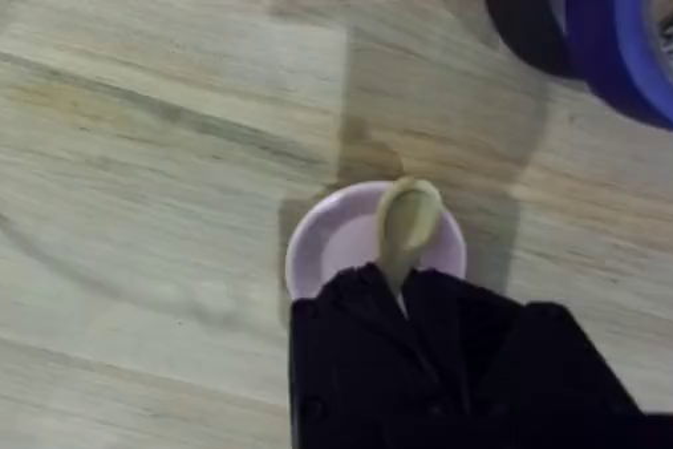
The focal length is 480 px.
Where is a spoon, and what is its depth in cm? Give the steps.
Location: (405, 218)
Edge pixels: (377, 217), (424, 245)
Size in pixels = √((424 − 377)² + (245 − 217)²) = 55 px
Actual size ≈ 2.3 cm
Distance = focal length × actual size ÷ size in pixels = 480 × 2.3 ÷ 55 = 20.1 cm
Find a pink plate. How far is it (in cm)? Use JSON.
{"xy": [329, 242], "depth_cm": 21.2}
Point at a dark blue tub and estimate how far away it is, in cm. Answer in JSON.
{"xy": [617, 60], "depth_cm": 12.5}
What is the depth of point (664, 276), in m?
0.226
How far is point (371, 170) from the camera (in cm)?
20.8
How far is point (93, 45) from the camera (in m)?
0.190
